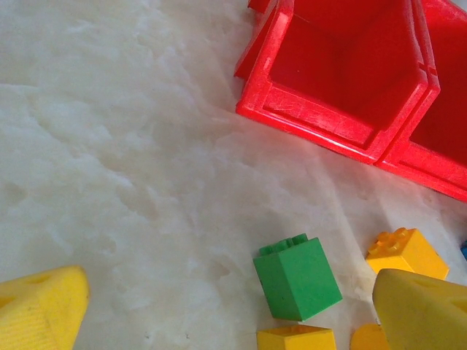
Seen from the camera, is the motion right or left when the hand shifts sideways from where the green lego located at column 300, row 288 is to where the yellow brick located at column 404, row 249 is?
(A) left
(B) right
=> (B)
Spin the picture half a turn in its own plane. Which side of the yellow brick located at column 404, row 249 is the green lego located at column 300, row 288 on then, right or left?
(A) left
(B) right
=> (B)
